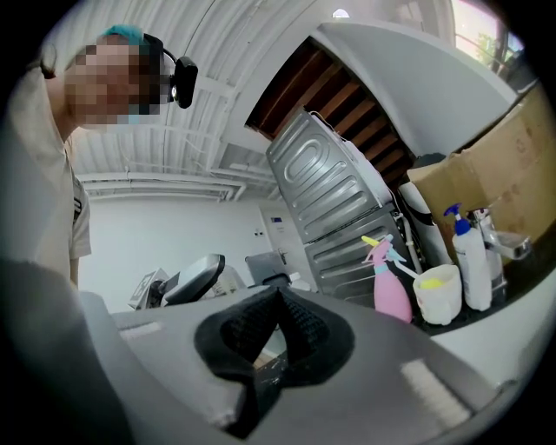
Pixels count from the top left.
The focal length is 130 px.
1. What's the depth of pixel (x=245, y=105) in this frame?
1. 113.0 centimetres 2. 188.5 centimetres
1
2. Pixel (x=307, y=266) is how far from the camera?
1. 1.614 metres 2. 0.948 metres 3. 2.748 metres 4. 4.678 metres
3
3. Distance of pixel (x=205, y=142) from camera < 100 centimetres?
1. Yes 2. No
2
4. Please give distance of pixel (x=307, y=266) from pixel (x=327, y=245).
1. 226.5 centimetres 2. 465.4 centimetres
1
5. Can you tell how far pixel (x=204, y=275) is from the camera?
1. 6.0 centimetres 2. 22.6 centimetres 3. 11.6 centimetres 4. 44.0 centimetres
3
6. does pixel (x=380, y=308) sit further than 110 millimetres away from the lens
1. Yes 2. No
1
